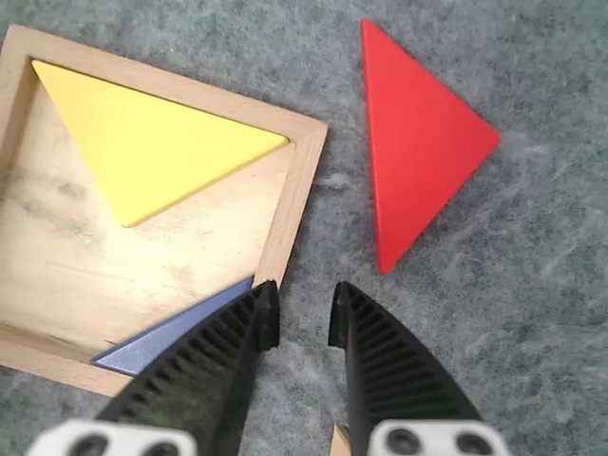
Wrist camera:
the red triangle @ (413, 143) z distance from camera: 16.2cm
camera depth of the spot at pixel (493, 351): 17.1cm
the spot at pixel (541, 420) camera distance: 17.1cm
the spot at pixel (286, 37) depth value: 17.0cm
